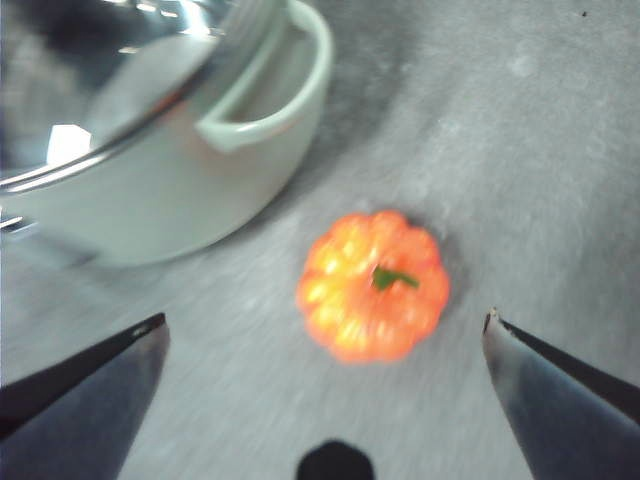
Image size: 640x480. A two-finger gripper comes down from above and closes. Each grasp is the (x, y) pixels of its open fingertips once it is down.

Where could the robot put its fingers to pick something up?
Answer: [[300, 318], [445, 260]]

